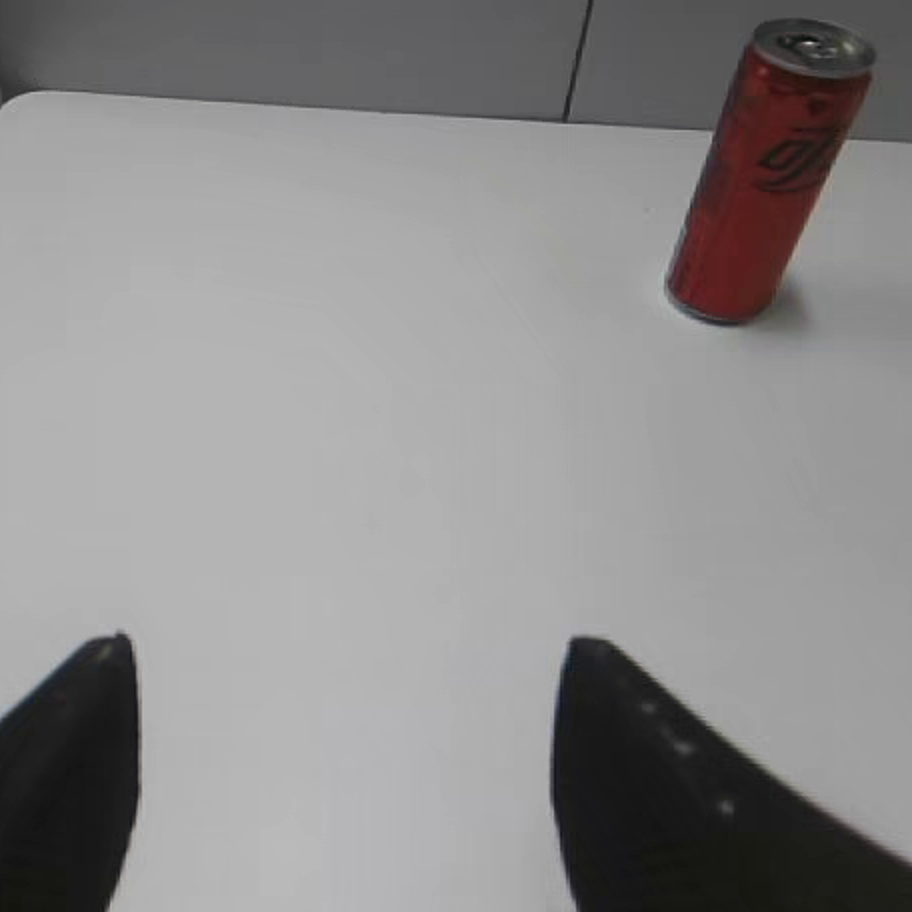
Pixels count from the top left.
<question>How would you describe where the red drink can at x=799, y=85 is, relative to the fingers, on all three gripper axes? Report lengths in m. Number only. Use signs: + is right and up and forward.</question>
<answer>+0.201, +0.071, +0.361</answer>
